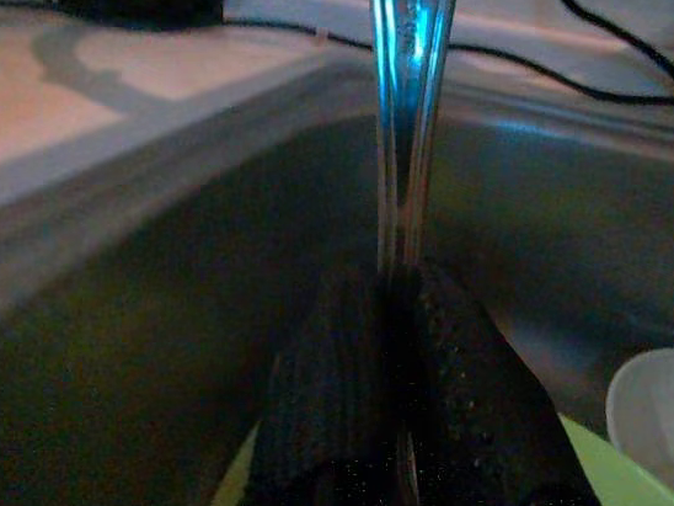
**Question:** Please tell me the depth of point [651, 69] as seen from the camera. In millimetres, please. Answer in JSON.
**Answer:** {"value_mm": 317}

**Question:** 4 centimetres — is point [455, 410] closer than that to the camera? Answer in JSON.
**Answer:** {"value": false}

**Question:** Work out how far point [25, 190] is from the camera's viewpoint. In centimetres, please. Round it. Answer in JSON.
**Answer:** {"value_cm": 18}

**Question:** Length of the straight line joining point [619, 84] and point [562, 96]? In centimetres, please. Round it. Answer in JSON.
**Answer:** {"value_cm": 4}

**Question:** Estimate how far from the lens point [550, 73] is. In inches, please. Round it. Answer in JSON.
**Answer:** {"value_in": 13}

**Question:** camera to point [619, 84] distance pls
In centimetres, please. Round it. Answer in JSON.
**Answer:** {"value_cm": 33}

